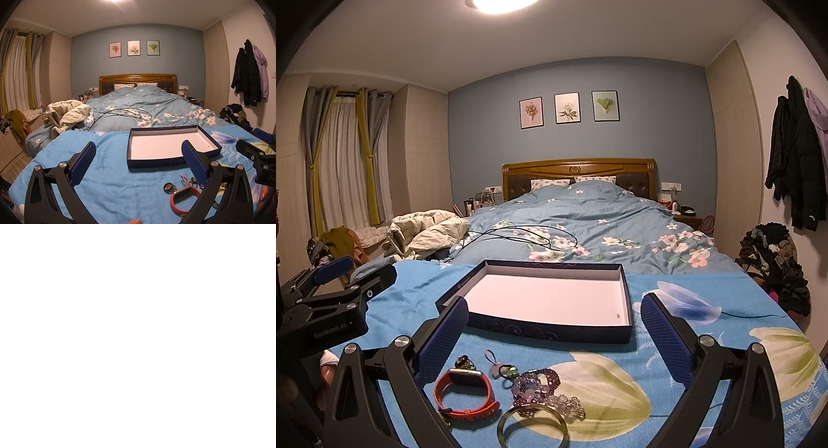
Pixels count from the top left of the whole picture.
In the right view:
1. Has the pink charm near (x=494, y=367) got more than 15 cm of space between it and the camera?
Yes
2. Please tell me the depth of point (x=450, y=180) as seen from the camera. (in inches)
112.7
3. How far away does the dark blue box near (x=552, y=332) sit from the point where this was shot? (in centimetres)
25.9
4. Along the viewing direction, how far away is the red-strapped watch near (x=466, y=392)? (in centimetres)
17.5
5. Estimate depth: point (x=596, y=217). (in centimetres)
131.8
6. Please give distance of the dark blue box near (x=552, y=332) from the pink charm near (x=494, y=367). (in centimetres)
8.9
